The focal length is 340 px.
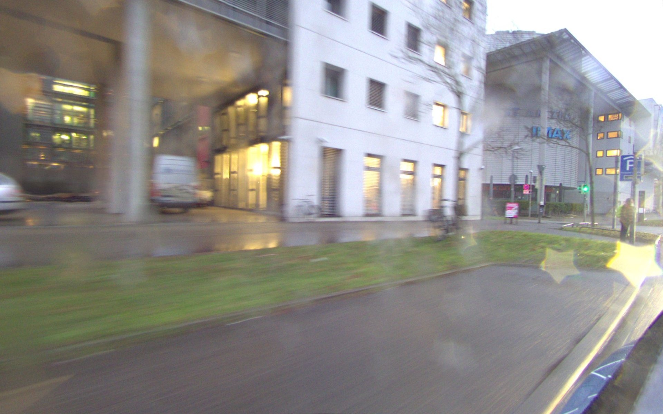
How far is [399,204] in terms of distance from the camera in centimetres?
1774

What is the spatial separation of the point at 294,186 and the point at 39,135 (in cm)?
3586

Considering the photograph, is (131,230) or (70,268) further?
(131,230)

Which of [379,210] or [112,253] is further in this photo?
[379,210]

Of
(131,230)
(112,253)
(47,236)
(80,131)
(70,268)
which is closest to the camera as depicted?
(70,268)

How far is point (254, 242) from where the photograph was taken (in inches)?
310

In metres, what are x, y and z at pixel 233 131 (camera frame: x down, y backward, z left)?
(-4.54, -22.65, 6.17)

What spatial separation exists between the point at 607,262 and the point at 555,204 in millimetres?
33419

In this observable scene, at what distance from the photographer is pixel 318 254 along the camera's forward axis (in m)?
6.80

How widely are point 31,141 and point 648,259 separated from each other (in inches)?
1834

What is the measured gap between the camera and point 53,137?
118 ft

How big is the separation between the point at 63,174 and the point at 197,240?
22.5 m

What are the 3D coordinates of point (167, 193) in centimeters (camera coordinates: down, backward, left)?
(-42, -1476, 688)

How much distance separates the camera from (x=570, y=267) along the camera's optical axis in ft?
24.7

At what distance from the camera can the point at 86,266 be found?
492 centimetres

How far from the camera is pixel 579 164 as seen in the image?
47863 mm

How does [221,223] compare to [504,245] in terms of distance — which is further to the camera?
[221,223]

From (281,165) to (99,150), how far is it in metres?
11.3

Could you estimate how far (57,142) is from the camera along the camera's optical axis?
118 ft

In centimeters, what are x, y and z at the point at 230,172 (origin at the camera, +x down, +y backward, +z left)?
(-195, -2292, 645)

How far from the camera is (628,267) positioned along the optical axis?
25.3 feet

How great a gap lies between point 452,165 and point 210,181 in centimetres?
1516

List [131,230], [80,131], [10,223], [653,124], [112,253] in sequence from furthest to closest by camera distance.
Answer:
1. [653,124]
2. [80,131]
3. [10,223]
4. [131,230]
5. [112,253]
